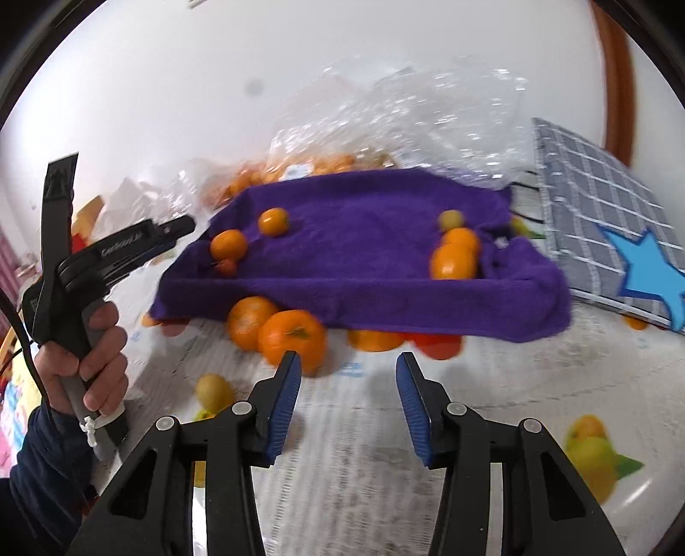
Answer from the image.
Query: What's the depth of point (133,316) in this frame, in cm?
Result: 25.4 centimeters
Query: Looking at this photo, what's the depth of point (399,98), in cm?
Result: 30.9 centimeters
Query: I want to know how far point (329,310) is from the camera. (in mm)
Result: 184 millimeters
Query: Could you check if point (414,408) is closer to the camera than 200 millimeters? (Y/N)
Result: Y
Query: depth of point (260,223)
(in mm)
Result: 284 millimeters
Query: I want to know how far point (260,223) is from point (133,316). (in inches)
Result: 8.2 inches
